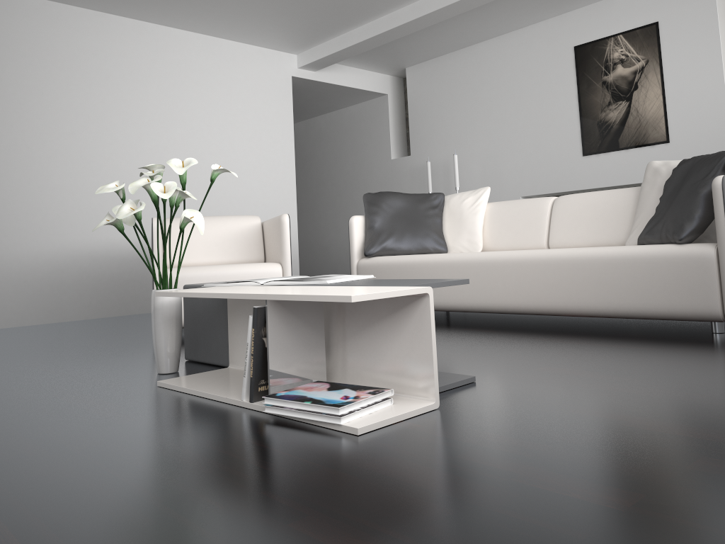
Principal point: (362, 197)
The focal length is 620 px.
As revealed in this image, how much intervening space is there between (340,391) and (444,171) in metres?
5.21

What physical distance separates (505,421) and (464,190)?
513cm

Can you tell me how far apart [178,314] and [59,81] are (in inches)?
131

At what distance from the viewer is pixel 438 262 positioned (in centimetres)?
357

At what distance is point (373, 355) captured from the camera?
5.83ft

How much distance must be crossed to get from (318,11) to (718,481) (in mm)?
4904

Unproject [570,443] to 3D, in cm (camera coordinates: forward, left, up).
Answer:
(129, -43, -51)

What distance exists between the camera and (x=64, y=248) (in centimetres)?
479

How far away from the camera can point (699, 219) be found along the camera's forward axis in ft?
8.80

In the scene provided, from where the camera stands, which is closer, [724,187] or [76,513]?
[76,513]

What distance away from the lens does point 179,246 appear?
394cm

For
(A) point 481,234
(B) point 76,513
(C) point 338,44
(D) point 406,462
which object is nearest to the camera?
(B) point 76,513

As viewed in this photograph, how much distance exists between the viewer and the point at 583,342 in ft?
8.43

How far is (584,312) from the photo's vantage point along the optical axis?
2.95 meters

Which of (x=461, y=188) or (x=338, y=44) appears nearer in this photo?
(x=338, y=44)

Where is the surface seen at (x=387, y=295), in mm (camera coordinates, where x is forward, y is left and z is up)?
(1526, -62, -239)

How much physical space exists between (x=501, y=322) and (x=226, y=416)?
2049 millimetres

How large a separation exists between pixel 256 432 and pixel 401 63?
19.4 feet

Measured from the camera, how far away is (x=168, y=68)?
5520 mm

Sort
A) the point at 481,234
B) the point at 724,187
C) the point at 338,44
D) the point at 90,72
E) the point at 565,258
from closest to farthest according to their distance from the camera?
the point at 724,187 → the point at 565,258 → the point at 481,234 → the point at 90,72 → the point at 338,44

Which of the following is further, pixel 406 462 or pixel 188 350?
pixel 188 350

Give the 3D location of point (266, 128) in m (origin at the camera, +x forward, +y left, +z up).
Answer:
(6.16, 0.95, 0.68)

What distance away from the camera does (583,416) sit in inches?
58.4
